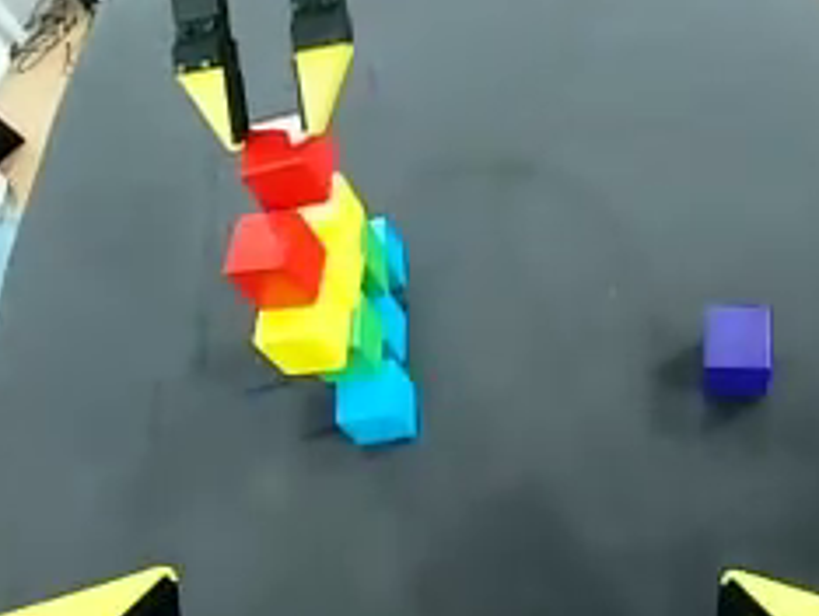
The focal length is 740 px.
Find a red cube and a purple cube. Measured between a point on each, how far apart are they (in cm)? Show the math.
Red cube: at (274, 260), depth: about 29.1 cm
Purple cube: at (740, 334), depth: about 30.8 cm
Offset across the image: about 20.1 cm
Depth offset = 30.8 - 29.1 = 1.7 cm
Straight-line distance = sqrt(offset across the image^2 + depth offset^2) = sqrt(20.1^2 + 1.7^2) = 20.2 cm
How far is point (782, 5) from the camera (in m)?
0.445
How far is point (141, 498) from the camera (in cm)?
39.4
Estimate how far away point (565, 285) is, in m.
0.384
